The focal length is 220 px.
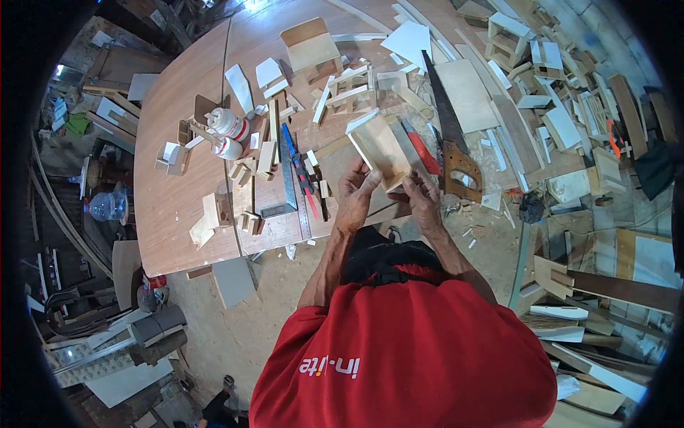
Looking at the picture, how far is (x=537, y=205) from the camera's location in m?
1.123

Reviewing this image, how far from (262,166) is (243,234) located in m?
0.214

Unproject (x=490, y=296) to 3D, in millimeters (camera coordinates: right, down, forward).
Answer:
(263, 145, 347)

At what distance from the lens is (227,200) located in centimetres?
61.8

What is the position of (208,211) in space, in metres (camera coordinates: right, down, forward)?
(-0.444, -0.030, 0.566)

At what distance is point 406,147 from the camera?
1.709 feet

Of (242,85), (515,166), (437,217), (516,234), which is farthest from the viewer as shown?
(516,234)

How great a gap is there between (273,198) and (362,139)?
34.5 cm

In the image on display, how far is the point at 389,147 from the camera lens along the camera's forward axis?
355 mm

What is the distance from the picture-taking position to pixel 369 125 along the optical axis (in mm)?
326

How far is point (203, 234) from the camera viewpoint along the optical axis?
629 mm

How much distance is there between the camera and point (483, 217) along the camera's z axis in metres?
1.228

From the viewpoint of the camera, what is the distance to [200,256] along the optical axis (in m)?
0.644

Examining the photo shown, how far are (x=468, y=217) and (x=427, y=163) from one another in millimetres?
922

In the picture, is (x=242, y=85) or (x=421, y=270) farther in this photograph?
(x=242, y=85)

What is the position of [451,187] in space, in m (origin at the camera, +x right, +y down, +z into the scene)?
(0.235, -0.081, 0.489)

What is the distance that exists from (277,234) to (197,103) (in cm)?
54.2

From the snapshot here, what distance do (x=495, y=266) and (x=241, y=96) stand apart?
1.658 m

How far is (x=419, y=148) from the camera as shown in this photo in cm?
50.8

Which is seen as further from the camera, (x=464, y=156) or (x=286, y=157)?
(x=286, y=157)

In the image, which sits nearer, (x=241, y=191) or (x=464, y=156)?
(x=464, y=156)

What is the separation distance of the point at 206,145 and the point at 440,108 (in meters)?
0.777

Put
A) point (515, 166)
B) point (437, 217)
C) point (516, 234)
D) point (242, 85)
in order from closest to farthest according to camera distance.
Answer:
point (437, 217) → point (515, 166) → point (242, 85) → point (516, 234)
